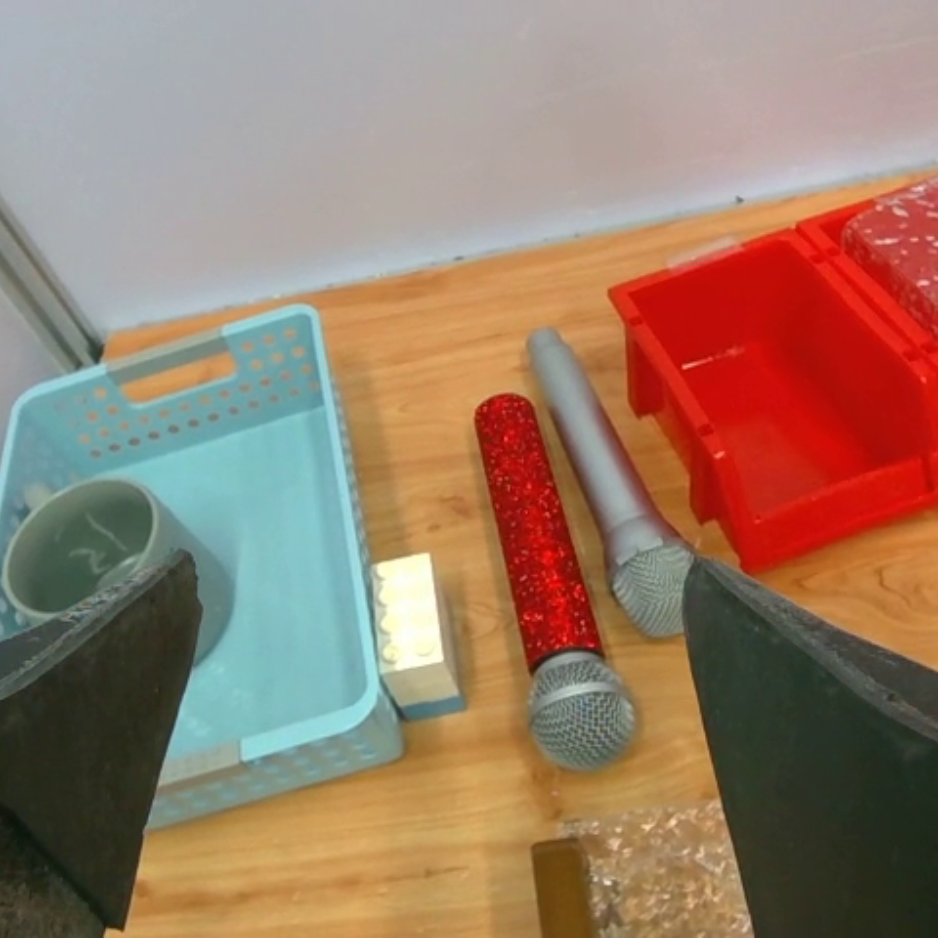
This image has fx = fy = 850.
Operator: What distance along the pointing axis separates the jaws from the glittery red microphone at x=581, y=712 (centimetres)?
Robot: Roughly 7.7 centimetres.
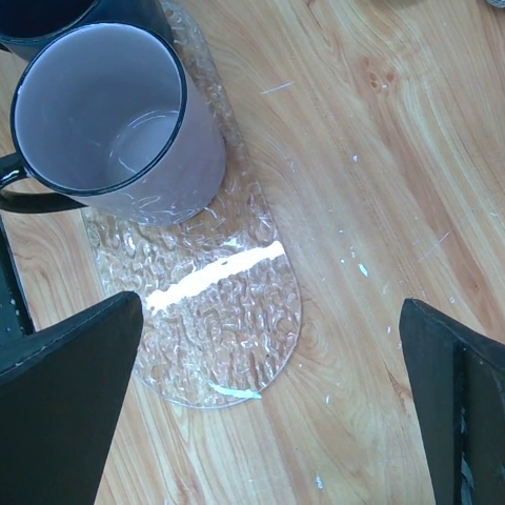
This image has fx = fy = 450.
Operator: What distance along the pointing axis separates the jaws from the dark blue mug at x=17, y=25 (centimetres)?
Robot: Roughly 18.1 centimetres.
